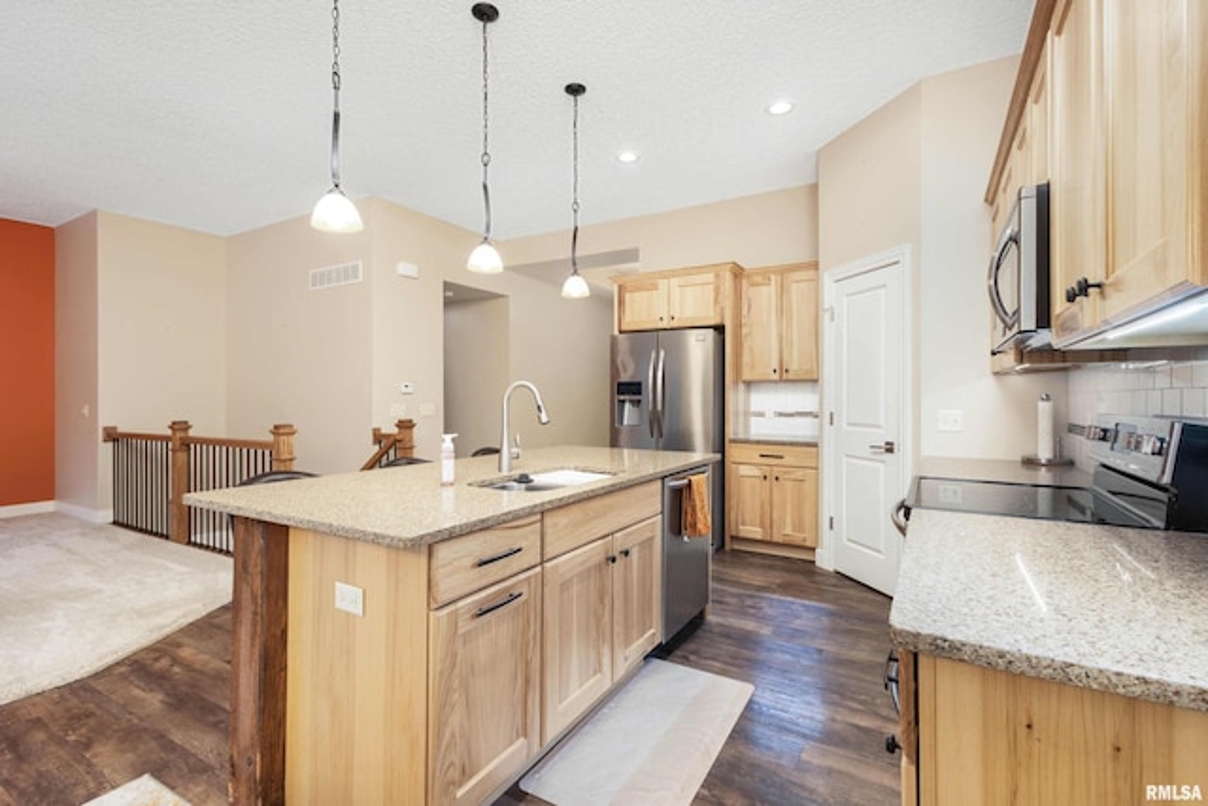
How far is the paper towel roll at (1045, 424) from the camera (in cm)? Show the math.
Endpoints: (1045, 393), (1045, 464)
Real size ≈ 34.7 cm
Size in pixels = 464 - 393 = 71 px
Focal length ≈ 540 px
Depth = focal length × real size / size in pixels = 540 × 34.7 / 71 = 263.9 cm
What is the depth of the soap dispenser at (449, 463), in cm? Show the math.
Endpoints: (449, 433), (447, 485)
Real size ≈ 19.9 cm
Size in pixels = √((449 - 447)² + (485 - 433)²) = 52 px
Depth = focal length × real size / size in pixels = 540 × 19.9 / 52 = 206.7 cm
